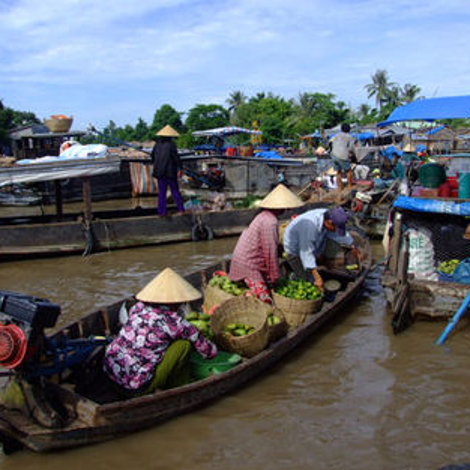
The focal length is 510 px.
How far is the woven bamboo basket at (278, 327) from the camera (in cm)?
491.4
